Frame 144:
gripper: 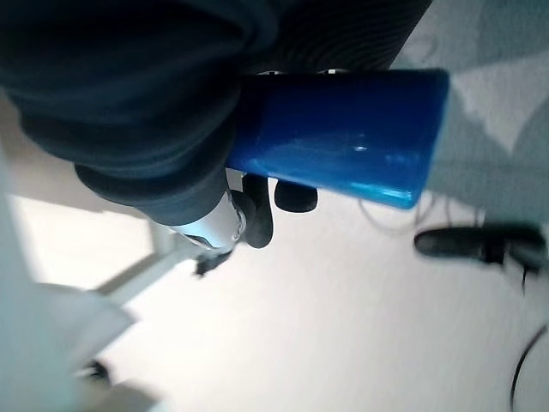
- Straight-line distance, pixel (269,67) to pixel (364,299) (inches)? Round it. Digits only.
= 26
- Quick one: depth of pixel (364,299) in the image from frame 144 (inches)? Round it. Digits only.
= 26
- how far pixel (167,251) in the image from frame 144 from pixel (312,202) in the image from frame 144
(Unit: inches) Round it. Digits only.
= 19
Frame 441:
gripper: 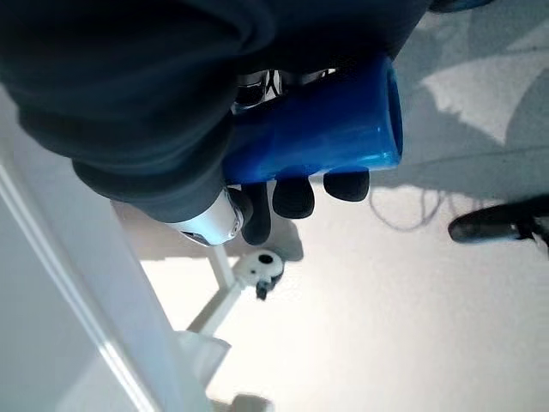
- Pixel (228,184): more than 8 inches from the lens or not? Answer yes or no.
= No.
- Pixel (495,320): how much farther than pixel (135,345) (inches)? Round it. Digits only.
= 18
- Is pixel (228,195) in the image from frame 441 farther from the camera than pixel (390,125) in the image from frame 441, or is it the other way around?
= pixel (228,195) in the image from frame 441
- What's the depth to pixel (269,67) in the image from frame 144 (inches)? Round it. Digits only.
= 4
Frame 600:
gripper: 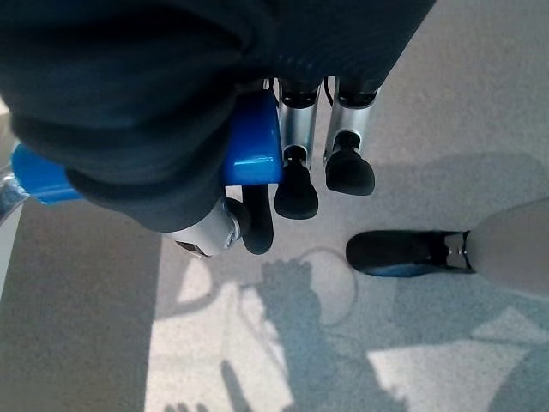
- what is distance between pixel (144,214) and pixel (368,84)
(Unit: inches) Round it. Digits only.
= 4
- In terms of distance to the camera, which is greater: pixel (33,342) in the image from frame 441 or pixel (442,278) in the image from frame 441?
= pixel (442,278) in the image from frame 441
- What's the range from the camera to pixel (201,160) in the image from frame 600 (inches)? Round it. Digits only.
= 3
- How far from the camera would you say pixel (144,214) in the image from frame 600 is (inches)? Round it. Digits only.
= 3
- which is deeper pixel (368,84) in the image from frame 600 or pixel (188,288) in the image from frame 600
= pixel (188,288) in the image from frame 600
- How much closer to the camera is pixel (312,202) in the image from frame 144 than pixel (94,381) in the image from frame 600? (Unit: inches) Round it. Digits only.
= 15
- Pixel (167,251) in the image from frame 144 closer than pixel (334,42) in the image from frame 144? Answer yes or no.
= No.
